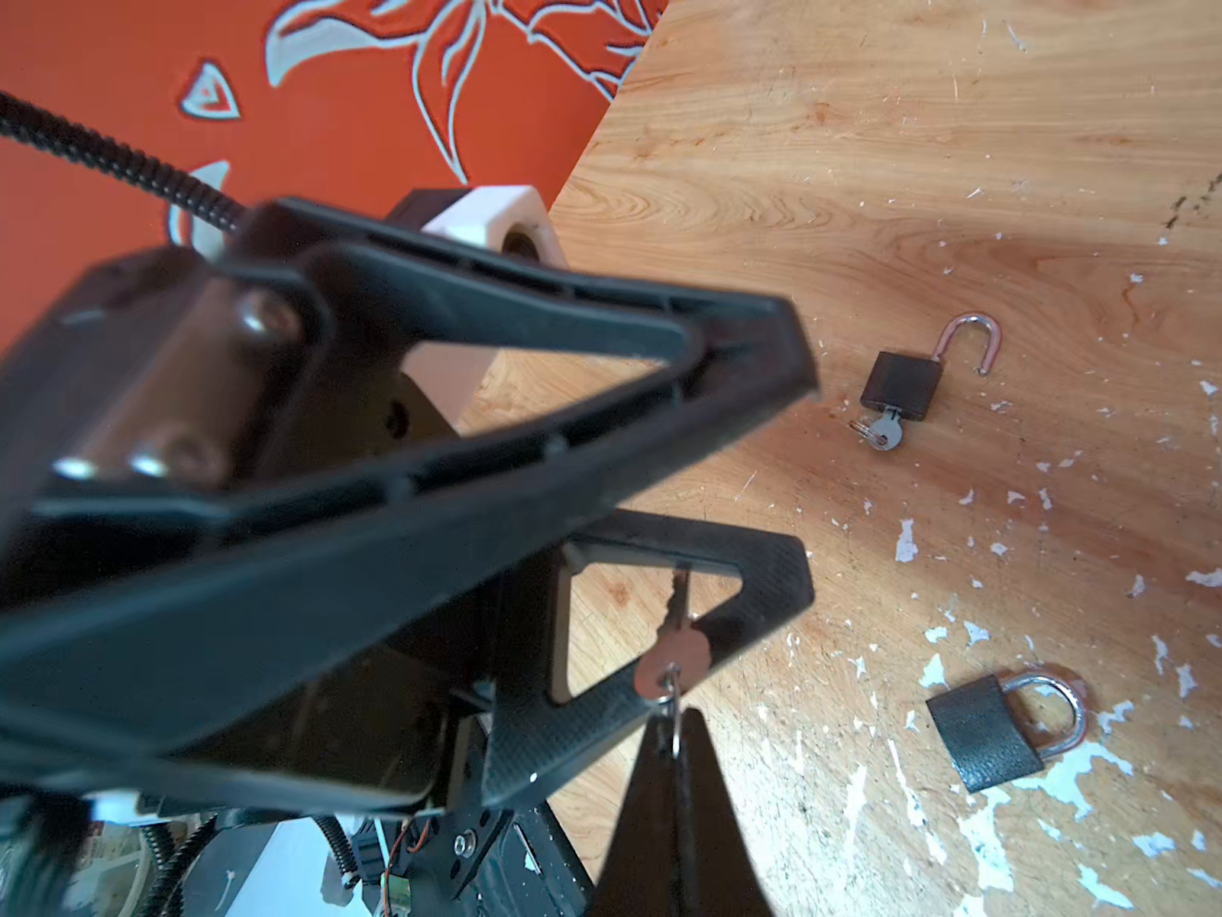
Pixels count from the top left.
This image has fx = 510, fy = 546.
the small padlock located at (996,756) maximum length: 0.051 meters
